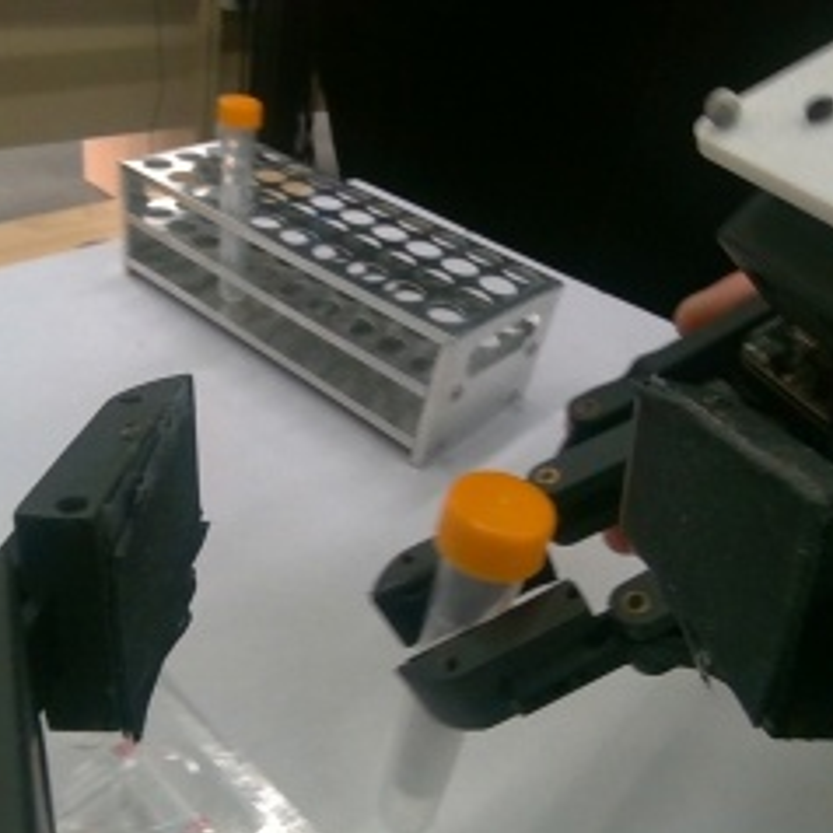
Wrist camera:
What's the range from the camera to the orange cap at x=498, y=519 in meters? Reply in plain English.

The camera is 0.142 m from the orange cap at x=498, y=519.

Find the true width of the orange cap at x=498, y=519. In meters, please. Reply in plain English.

It's about 0.019 m across.

